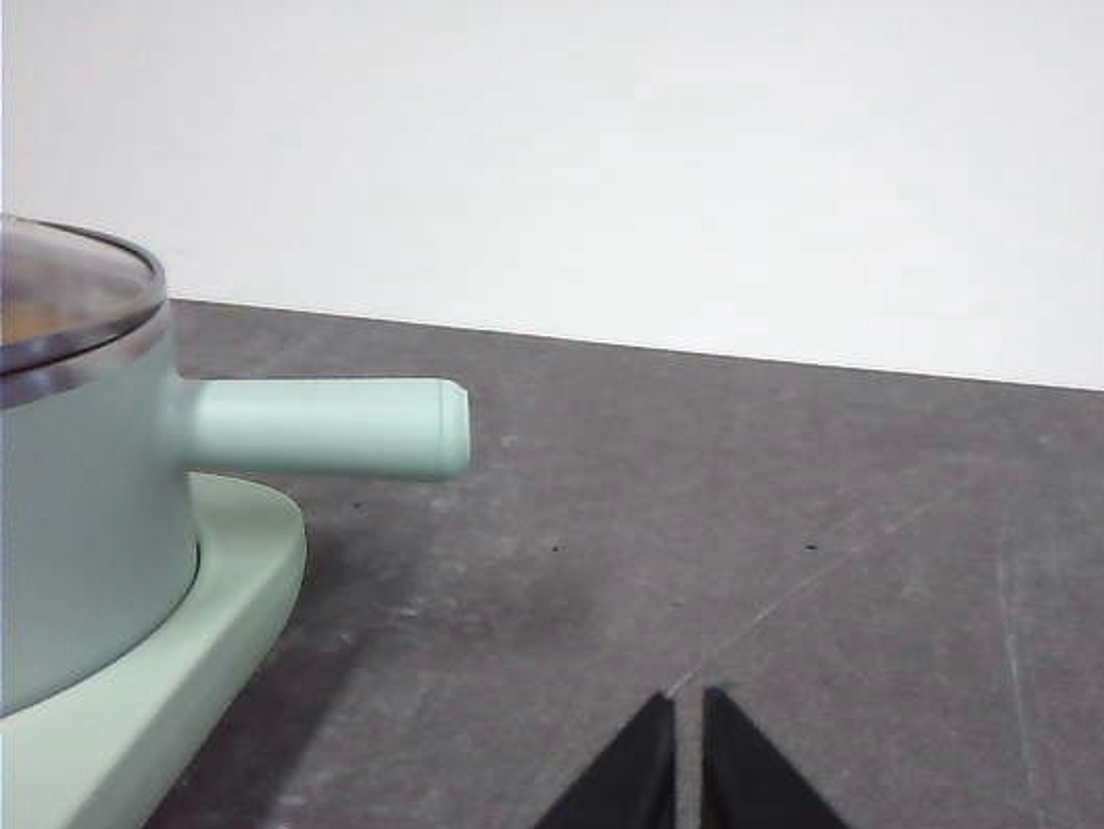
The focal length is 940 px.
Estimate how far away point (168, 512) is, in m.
0.272
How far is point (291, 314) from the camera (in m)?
0.704
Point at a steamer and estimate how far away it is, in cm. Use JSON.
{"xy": [74, 514], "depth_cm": 23.7}
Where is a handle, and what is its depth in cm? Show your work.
Pixel: (324, 422)
Edge pixels: (326, 379), (326, 472)
Size in pixels = 472 - 379 = 93 px
Physical size: about 2.8 cm
Distance from the camera = focal length * physical size / size in pixels = 940 * 2.8 / 93 = 28.3 cm
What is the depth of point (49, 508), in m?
0.230
